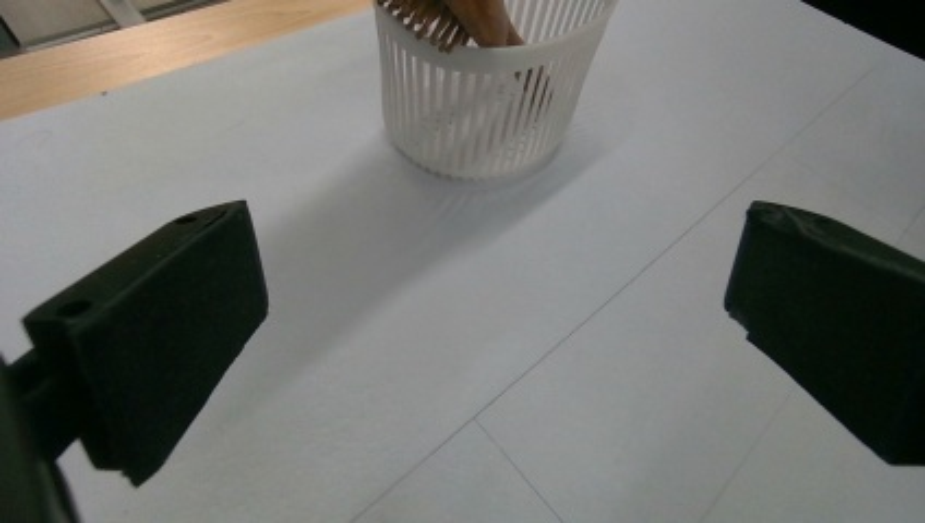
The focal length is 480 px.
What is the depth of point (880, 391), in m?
0.065
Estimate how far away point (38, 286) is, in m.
0.219
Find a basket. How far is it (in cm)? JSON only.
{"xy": [481, 103], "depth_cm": 23.5}
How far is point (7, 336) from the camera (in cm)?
20.4
